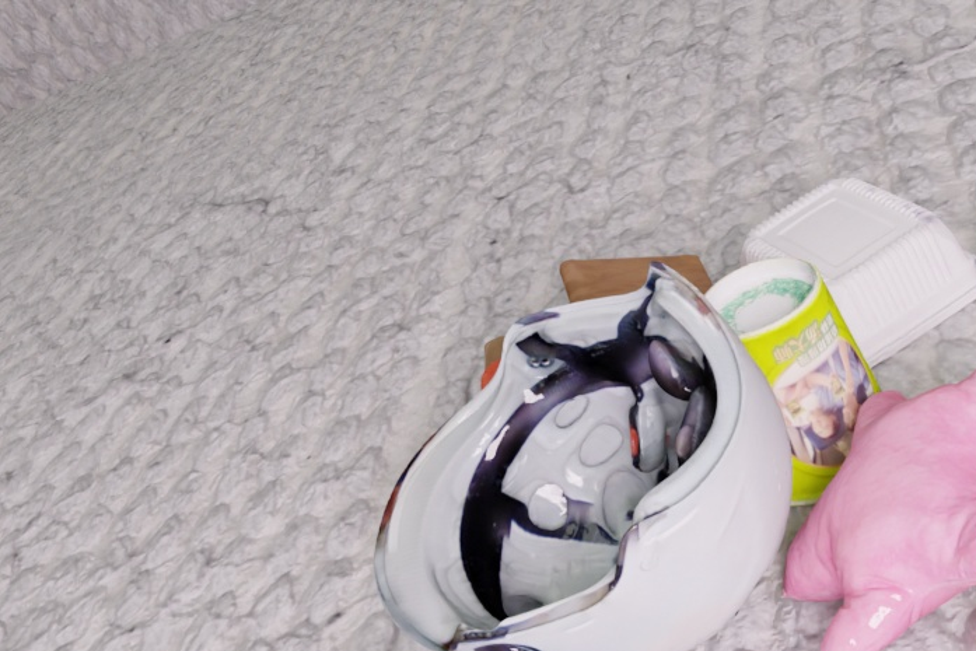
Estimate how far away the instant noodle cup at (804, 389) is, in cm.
78.7
